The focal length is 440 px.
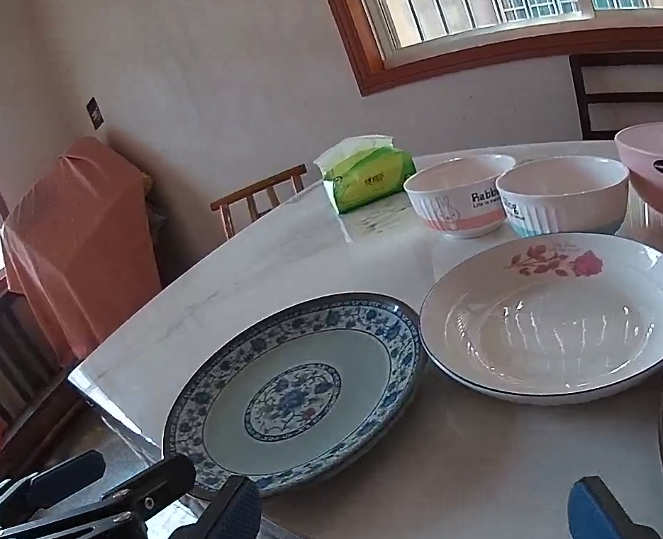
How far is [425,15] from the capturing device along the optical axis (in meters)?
1.360

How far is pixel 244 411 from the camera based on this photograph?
0.289m

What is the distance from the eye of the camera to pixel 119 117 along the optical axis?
7.573 feet

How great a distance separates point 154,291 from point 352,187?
196.0cm

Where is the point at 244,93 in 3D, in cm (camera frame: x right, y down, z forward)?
(-38.2, -74.8, 171.3)

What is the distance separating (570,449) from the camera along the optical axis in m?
0.166

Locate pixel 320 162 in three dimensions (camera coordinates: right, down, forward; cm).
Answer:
(-2.2, -16.7, 66.8)

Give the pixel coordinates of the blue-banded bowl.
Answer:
(559,192)

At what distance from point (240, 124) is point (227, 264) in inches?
52.22

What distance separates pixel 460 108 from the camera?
125.4 centimetres

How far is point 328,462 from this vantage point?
199mm

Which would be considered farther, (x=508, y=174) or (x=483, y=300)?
(x=508, y=174)

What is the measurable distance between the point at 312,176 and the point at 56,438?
1912 mm

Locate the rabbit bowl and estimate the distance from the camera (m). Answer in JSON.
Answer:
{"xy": [461, 192], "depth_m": 0.365}

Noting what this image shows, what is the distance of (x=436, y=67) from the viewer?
122.8 cm

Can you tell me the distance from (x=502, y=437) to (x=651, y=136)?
327 mm

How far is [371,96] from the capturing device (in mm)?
1416

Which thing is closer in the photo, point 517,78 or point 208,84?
point 517,78

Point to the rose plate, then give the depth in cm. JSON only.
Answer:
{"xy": [557, 318], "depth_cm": 25.4}

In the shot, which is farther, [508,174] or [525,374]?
[508,174]
